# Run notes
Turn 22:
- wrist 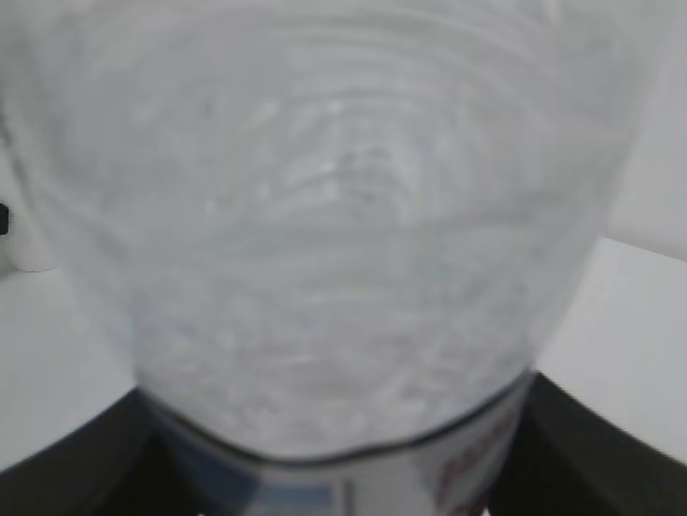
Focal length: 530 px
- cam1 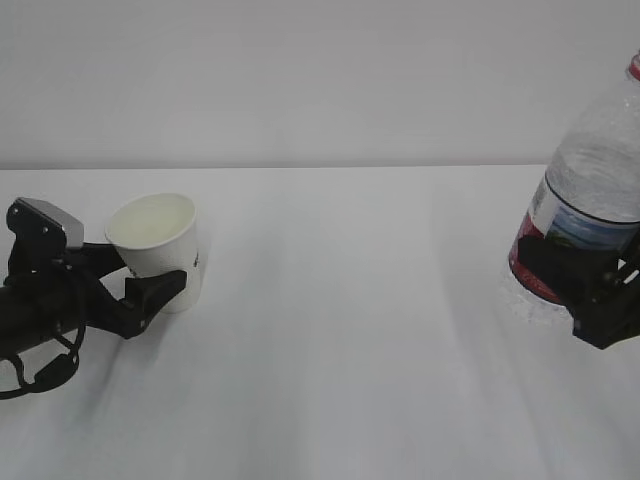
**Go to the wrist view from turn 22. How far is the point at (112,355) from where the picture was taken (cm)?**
37.0

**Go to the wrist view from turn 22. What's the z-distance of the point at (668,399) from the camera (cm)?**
32.8

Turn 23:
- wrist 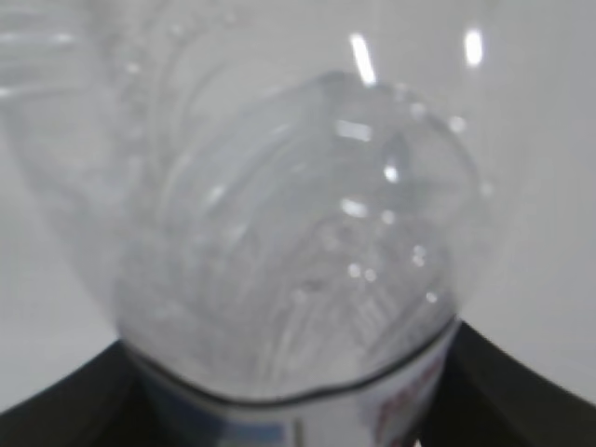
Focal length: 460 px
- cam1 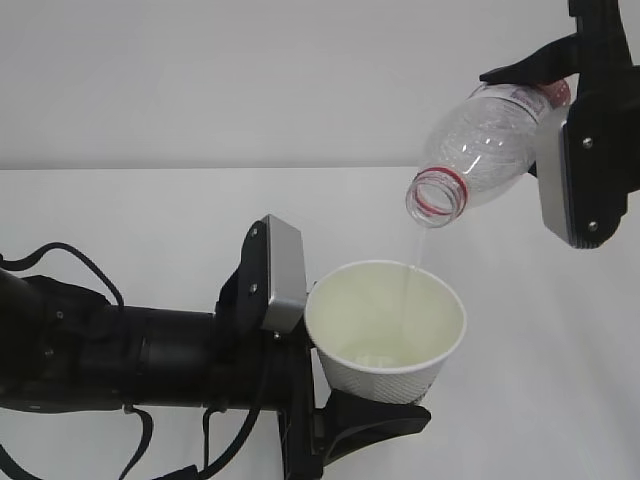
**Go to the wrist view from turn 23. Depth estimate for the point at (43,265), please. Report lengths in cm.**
35.3

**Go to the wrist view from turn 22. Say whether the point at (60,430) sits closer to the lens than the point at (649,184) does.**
Yes

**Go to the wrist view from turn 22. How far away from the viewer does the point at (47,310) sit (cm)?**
40.6

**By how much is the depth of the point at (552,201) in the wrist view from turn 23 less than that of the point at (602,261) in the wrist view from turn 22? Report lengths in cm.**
14.1

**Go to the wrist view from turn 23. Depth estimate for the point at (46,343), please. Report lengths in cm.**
36.2

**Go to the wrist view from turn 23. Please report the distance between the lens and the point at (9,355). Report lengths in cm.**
33.4

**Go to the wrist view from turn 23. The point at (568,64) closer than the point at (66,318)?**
Yes

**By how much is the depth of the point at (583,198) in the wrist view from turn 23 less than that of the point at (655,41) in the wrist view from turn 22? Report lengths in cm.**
5.3

